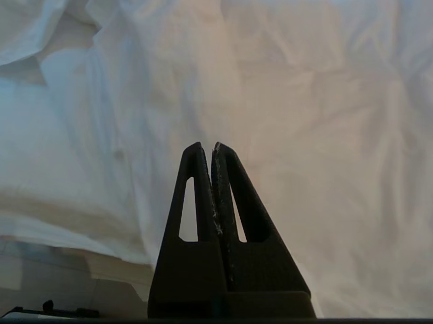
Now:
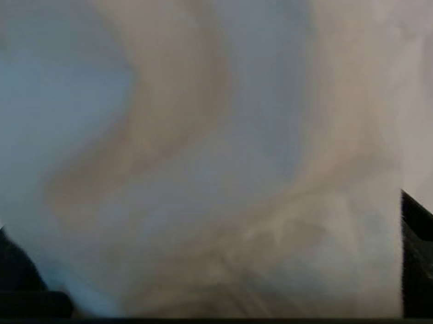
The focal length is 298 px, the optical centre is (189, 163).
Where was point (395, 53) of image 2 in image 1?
[305, 77]
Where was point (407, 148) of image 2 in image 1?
[304, 118]
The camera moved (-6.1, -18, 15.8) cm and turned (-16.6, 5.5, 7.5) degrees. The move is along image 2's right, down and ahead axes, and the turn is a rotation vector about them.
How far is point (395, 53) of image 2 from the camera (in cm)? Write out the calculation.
Match in image 1: (305, 77)
Lens distortion: small
Without the rotation = (305, 77) rotated by (16.6, -5.5, -7.5) degrees = (268, -38)
Parallax in x = 268 - 395 = -127 px
Pixels from centre = 268 - 189 = 79 px
Depth = (focal length * move right - pixels from centre * move ahead) / parallax = (298 * (-6.1) - 79 * 15.8) / (-127) = (-1817.8 - 1248.2) / (-127) = -3066 / (-127) = 24.1 cm
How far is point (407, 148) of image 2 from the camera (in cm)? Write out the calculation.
Match in image 1: (304, 118)
Lens distortion: small
Without the rotation = (304, 118) rotated by (16.6, -5.5, -7.5) degrees = (268, 12)
Parallax in x = 268 - 407 = -139 px
Pixels from centre = 268 - 189 = 79 px
Depth = (focal length * move right - pixels from centre * move ahead) / parallax = (298 * (-6.1) - 79 * 15.8) / (-139) = (-1817.8 - 1248.2) / (-139) = -3066 / (-139) = 22.1 cm
